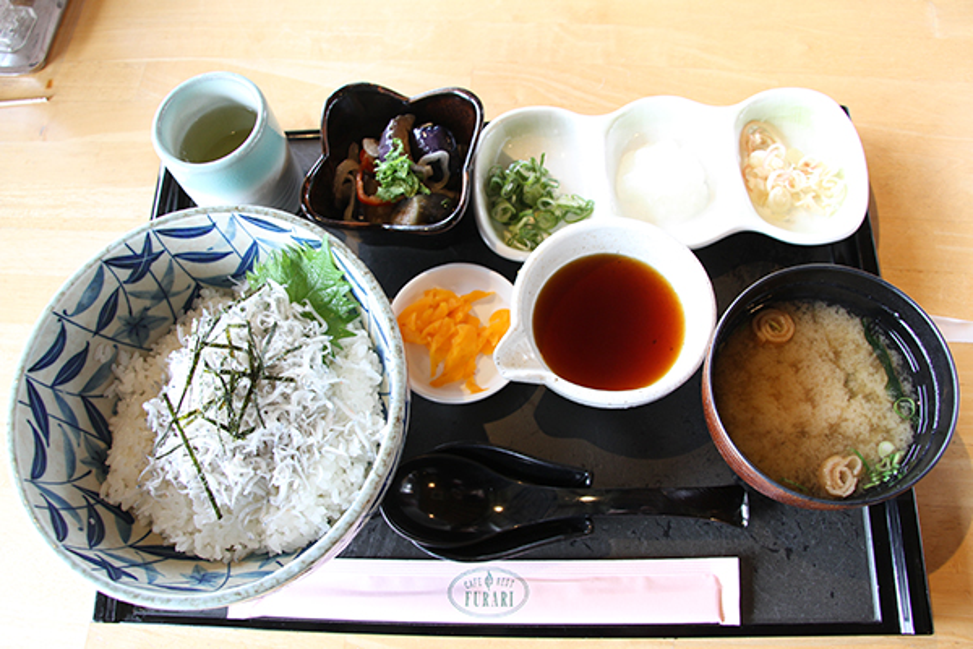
Q: Could you tell me the width of the black spoon?
A: 40 mm.
Q: What does the white rice measure across?
A: 118 mm.
Q: Need to know how long the black serving tray is before moving on.
A: 370 mm.
Q: what is distance of the white divided plate at [691, 153] to the camera
A: 351 mm.
Q: What's the z-distance of the black spoon from the camera?
A: 275 mm.
